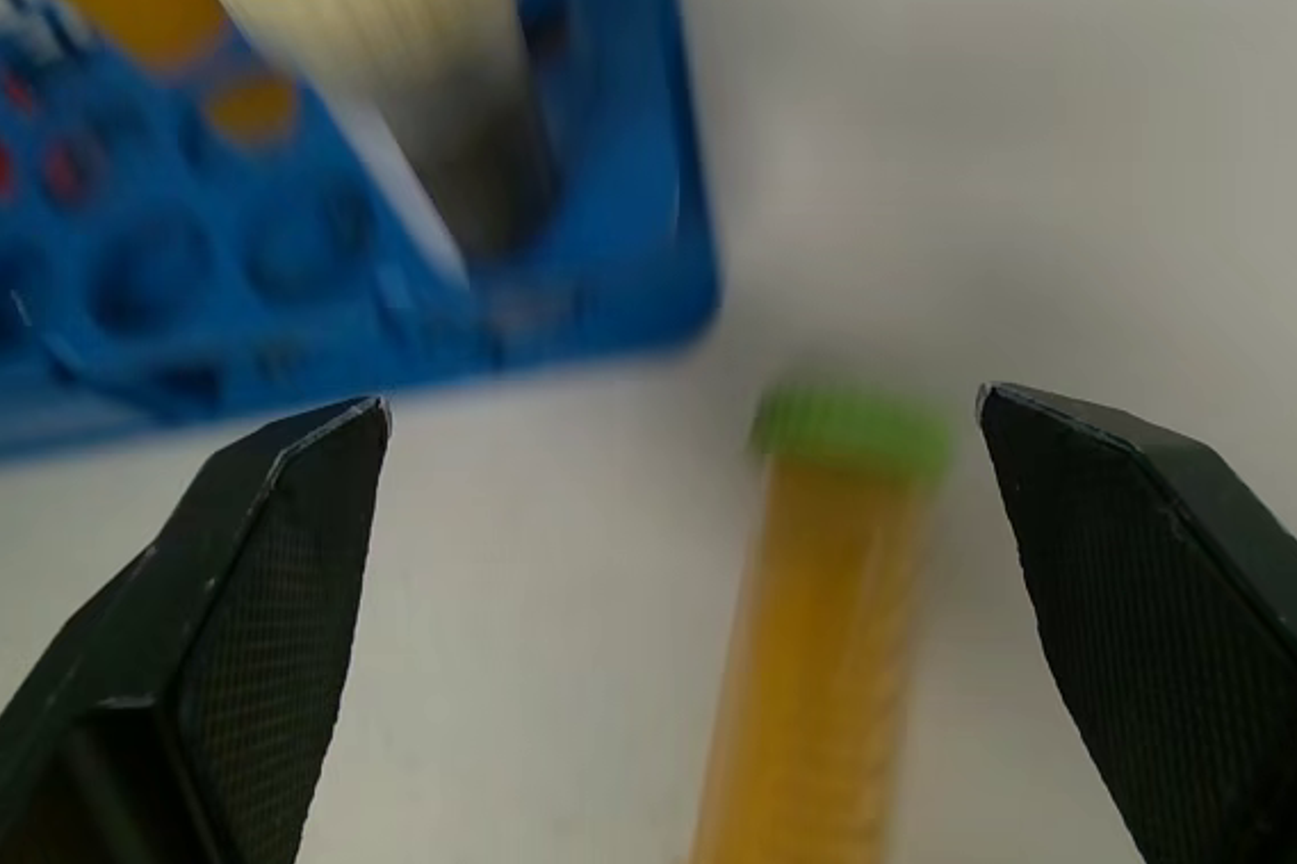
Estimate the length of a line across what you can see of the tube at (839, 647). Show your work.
True size ≈ 3.1 cm
Endpoints: (732, 632), (905, 657)
Size in pixels = √((905 − 732)² + (657 − 632)²) = 175 px
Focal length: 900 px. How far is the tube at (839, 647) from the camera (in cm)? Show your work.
Distance = focal length × true size ÷ size in pixels = 900 × 3.1 ÷ 175 = 15.9 cm
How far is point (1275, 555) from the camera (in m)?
0.063
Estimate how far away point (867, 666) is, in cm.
15.6
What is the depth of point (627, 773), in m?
0.167
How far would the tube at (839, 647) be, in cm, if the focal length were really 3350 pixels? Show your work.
Distance = focal length × true size ÷ size in pixels = 3350 × 3.1 ÷ 175 = 59.3 cm
